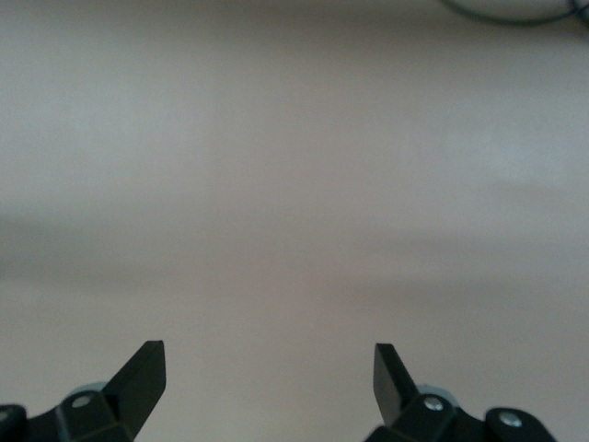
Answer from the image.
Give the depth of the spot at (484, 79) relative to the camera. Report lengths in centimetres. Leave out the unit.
52.4
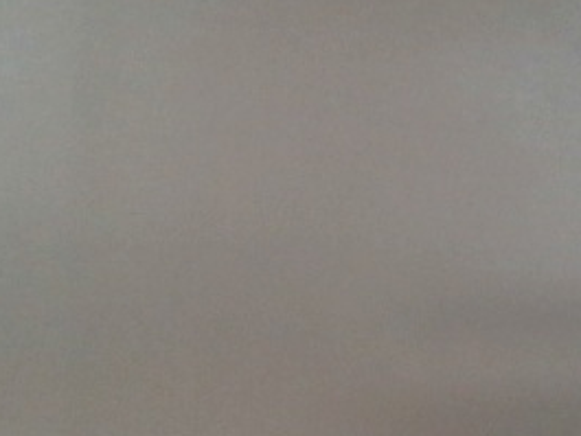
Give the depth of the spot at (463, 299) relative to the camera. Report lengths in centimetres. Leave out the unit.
57.4
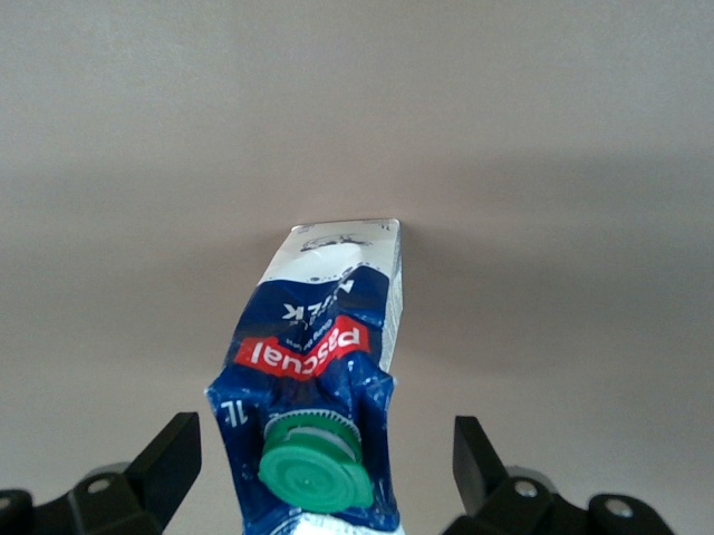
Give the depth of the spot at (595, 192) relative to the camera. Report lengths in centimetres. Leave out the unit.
27.8
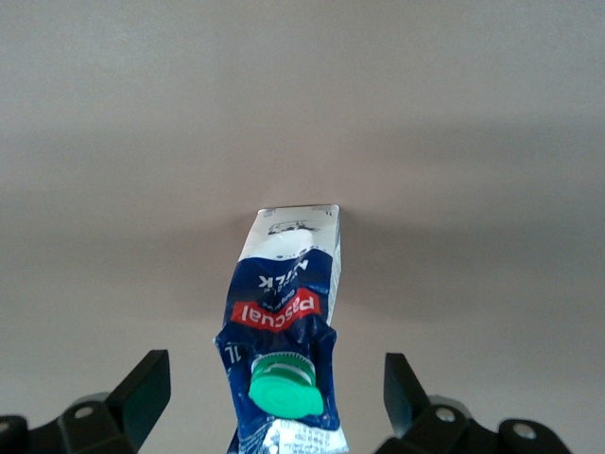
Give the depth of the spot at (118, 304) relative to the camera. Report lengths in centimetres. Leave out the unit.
39.0
